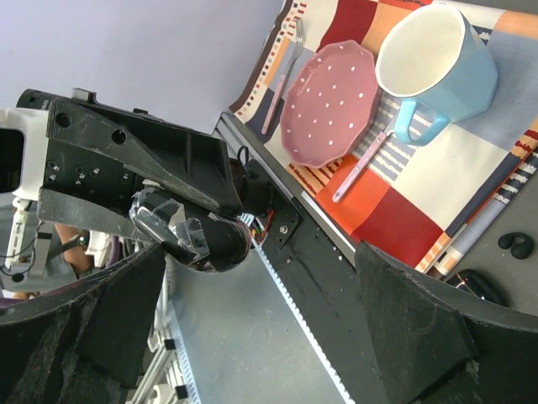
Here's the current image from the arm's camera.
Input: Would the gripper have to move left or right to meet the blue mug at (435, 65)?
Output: right
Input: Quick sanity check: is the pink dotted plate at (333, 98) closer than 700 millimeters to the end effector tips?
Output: yes
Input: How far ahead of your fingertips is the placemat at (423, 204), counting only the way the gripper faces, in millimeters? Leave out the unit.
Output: 162
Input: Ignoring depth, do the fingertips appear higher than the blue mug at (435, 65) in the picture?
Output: no
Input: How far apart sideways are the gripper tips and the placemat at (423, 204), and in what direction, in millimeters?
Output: right 182
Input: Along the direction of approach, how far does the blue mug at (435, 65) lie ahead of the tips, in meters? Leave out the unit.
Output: 0.238
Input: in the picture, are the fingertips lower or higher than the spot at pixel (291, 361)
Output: higher
